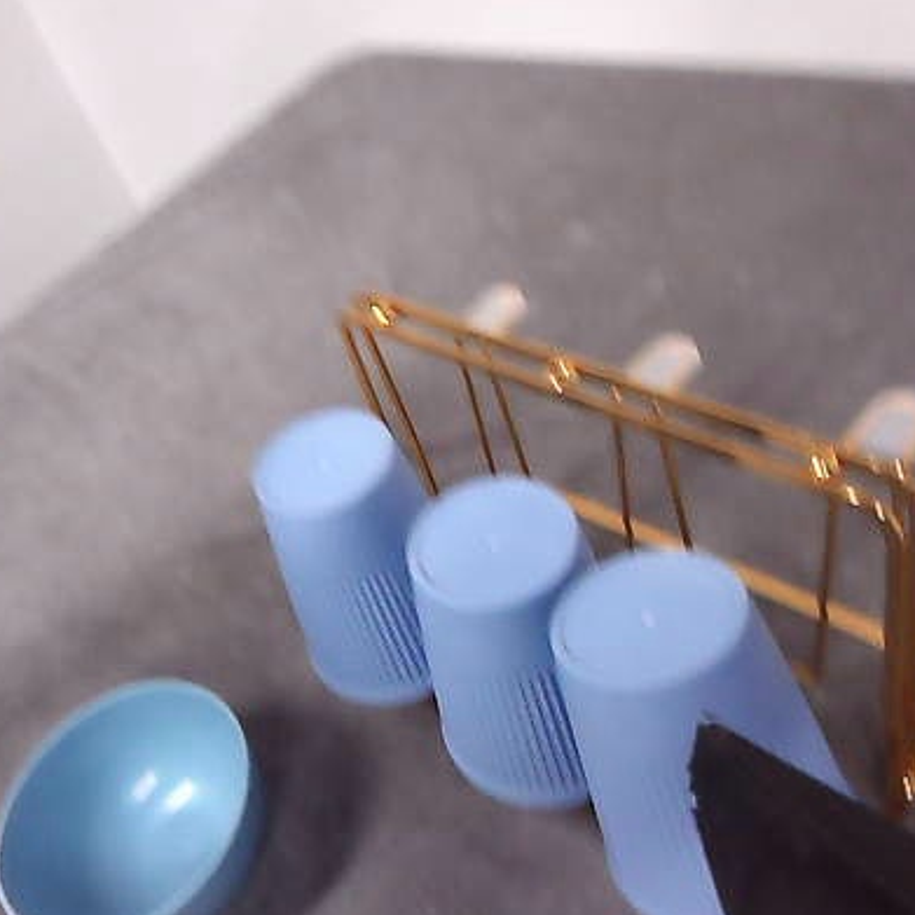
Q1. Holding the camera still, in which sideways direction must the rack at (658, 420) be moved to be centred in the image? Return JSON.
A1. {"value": "left"}

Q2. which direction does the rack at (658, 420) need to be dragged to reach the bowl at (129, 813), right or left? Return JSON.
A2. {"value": "left"}

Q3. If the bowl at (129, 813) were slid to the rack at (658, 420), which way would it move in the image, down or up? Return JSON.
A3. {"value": "up"}

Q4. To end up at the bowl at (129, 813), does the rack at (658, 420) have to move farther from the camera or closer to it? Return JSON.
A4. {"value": "farther"}

